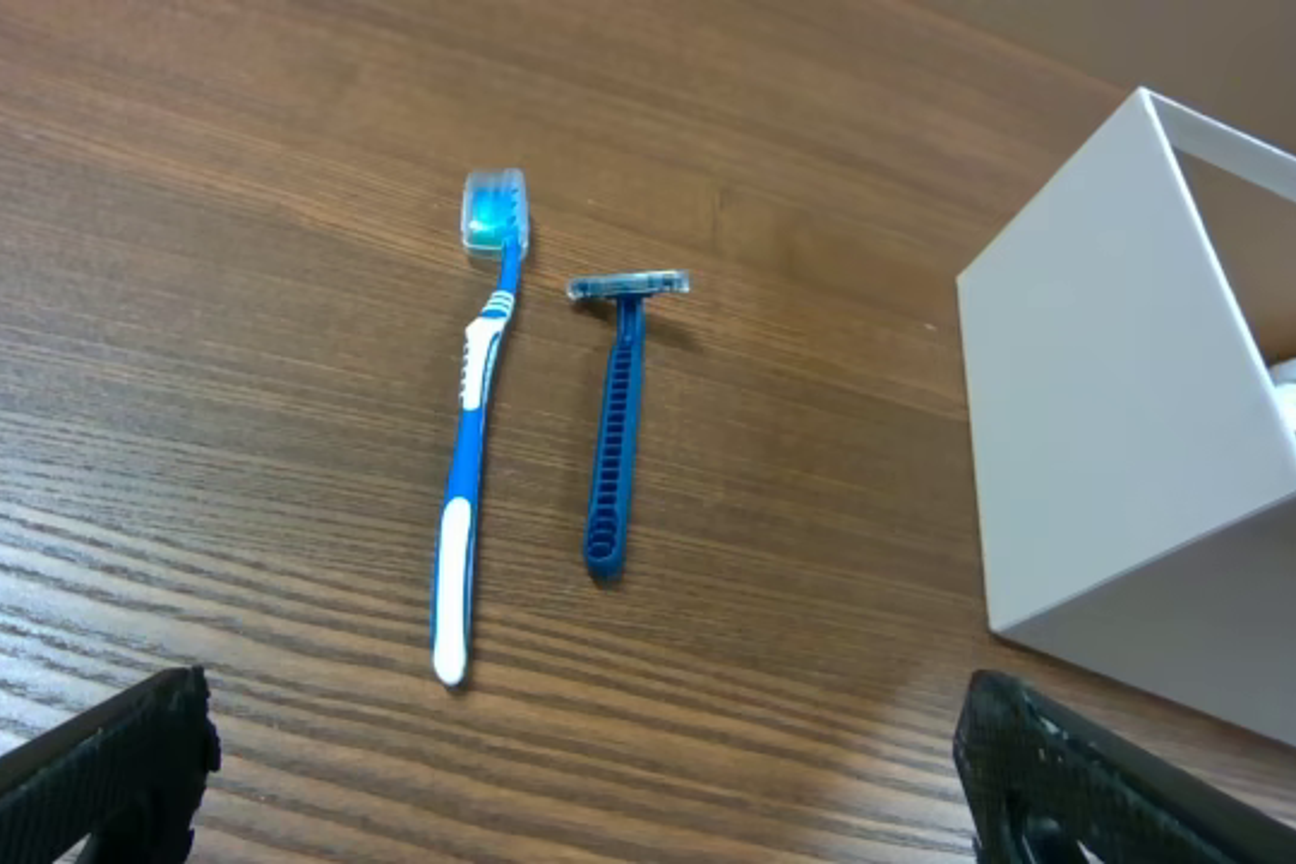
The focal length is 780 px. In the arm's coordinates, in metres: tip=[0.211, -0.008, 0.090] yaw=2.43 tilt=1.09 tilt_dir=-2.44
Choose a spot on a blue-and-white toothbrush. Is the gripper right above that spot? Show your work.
Blue-and-white toothbrush: pixel (495, 214)
Spot straight below the gripper: (450, 832)
Gap right in the picture ≈ -0.007 m, ignoring height (the point only appears right of the landing spot because of the viewpoint)
Gap up in the picture ≈ 0.198 m
Picture right, in the arm's axes = (cos(yaw), sin(yaw)) = (cos(2.43), sin(2.43)) = (-0.757, 0.653)
Picture up, in the arm's axes = (-sin(yaw), cos(yaw)) = (-0.653, -0.757)
Move = gap right · picture right + gap up · picture up = -0.007 · (-0.757, 0.653) + 0.198 · (-0.653, -0.757) = (-0.124, -0.154) m
Target = tip + move = (0.211, -0.008) + (-0.124, -0.154) = (0.087, -0.162) m
Distance to move = √((-0.124)² + (-0.154)²) = 0.198 m
Lined up (within 0.02 m)? 0.198 ≥ 0.02, so no
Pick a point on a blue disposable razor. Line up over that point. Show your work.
Blue disposable razor: pixel (627, 289)
Spot straight below the gripper: (450, 832)
Gap right in the picture ≈ 0.042 m
Gap up in the picture ≈ 0.173 m
Picture right, in the arm's axes = (cos(yaw), sin(yaw)) = (cos(2.43), sin(2.43)) = (-0.757, 0.653)
Picture up, in the arm's axes = (-sin(yaw), cos(yaw)) = (-0.653, -0.757)
Move = gap right · picture right + gap up · picture up = 0.042 · (-0.757, 0.653) + 0.173 · (-0.653, -0.757) = (-0.145, -0.104) m
Target = tip + move = (0.211, -0.008) + (-0.145, -0.104) = (0.066, -0.112) m
Distance to move = √((-0.145)² + (-0.104)²) = 0.178 m
Already lined up (within 0.02 m)? 0.178 ≥ 0.02, so no
